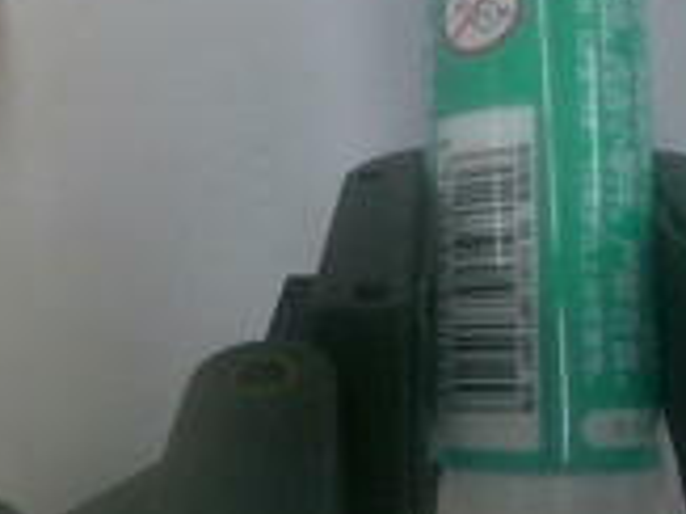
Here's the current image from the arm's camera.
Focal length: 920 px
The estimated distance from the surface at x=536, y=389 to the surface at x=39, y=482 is 8cm.
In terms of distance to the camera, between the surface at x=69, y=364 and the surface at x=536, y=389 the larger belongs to the surface at x=69, y=364.
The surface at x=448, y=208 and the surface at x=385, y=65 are 6cm apart.
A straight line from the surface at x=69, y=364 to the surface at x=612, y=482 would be 9cm long.
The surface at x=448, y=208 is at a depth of 9cm.
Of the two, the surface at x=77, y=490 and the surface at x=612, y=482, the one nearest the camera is the surface at x=612, y=482.
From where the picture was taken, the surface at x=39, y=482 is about 14cm away.
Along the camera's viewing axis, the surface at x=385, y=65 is 15cm out.
